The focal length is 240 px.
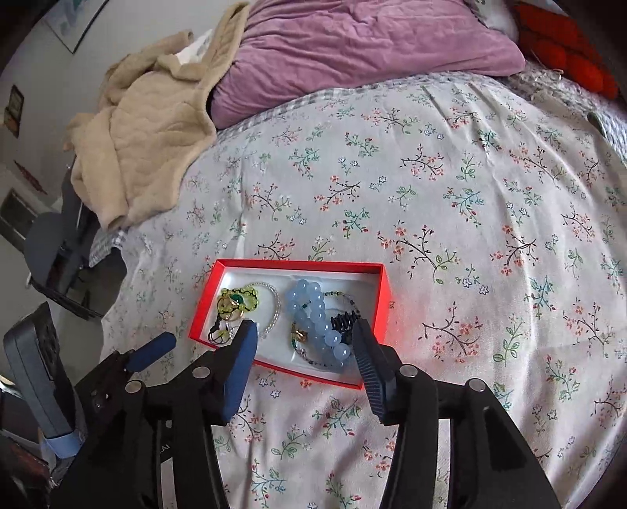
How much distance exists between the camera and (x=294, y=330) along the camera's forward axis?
202 mm

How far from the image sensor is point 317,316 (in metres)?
0.187

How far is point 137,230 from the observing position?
541 millimetres

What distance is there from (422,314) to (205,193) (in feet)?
1.312

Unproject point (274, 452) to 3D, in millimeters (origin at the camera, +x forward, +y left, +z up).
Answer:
(184, 31, -185)

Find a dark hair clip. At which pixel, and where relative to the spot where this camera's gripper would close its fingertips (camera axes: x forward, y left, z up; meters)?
(345, 320), offset (0.046, -0.028, -0.005)

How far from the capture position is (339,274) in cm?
20.3

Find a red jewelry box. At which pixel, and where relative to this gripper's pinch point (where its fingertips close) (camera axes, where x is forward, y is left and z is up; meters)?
(382, 297), offset (0.044, -0.055, 0.012)

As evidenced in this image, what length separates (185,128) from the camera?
0.498m

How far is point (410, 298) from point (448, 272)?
0.147 feet

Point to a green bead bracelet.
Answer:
(239, 299)

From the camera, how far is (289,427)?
0.191 meters

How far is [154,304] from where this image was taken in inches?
14.39

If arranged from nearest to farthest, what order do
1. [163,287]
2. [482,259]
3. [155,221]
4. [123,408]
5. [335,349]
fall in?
1. [123,408]
2. [335,349]
3. [482,259]
4. [163,287]
5. [155,221]

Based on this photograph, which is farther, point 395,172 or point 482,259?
point 395,172

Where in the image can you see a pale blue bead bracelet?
[317,317]

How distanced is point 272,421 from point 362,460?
0.095 meters

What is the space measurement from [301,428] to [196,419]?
0.567 feet

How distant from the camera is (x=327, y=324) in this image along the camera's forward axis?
0.174 meters

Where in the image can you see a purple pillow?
(368, 51)

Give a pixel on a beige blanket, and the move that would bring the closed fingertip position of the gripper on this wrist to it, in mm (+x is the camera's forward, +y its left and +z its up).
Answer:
(144, 132), offset (407, 501, 444)

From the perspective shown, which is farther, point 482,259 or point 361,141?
point 361,141

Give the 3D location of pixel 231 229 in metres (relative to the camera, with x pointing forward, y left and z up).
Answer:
(0.361, 0.117, 0.056)
